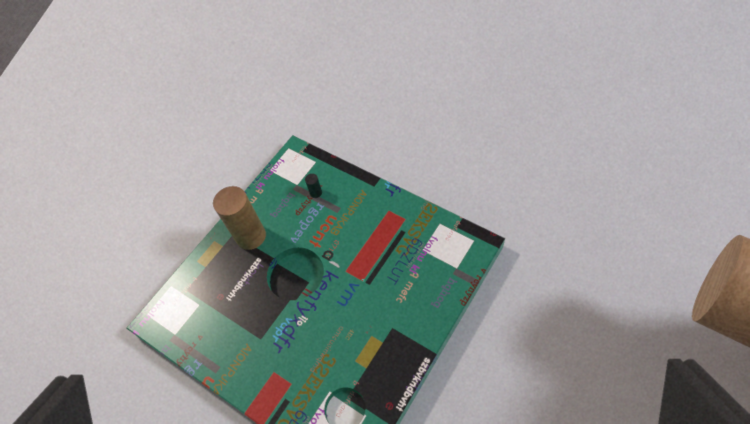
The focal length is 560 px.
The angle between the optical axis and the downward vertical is 31 deg.
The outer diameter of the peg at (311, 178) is 0.2 in.
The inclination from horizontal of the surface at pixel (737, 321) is 70 deg.
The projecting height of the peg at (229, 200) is 1.1 in.
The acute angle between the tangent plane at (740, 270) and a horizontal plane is 14 deg.
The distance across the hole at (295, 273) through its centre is 0.9 in.
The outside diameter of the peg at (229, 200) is 0.5 in.
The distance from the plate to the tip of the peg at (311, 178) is 0.4 in.
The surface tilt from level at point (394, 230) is 0 deg.
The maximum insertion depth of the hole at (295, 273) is 0.2 in.
